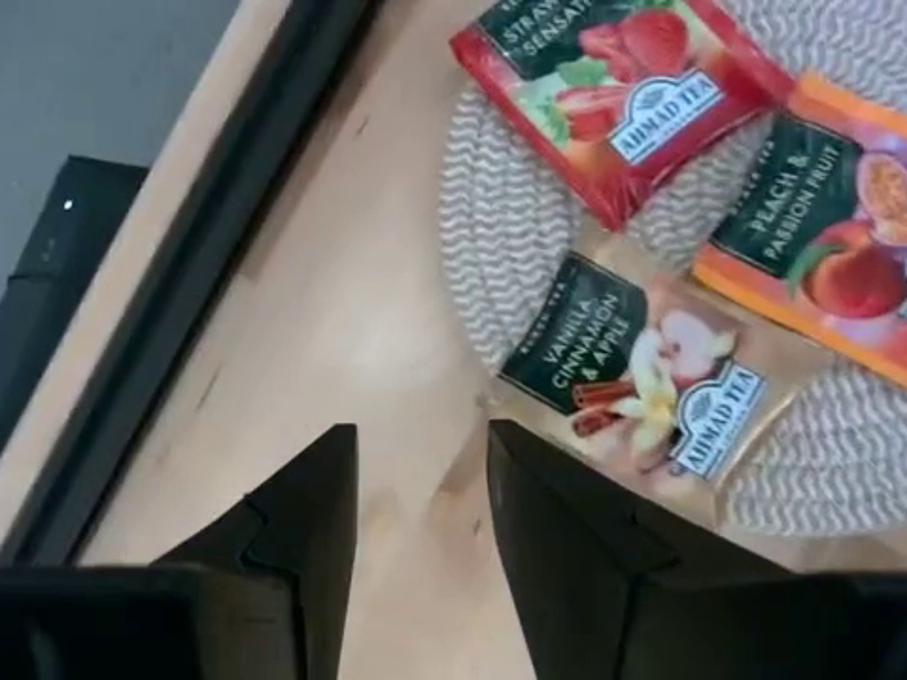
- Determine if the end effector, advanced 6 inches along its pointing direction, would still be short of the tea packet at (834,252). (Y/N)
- N
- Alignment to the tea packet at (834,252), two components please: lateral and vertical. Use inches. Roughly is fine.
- 4 inches to the right and 1 inch up, then it's aligned.
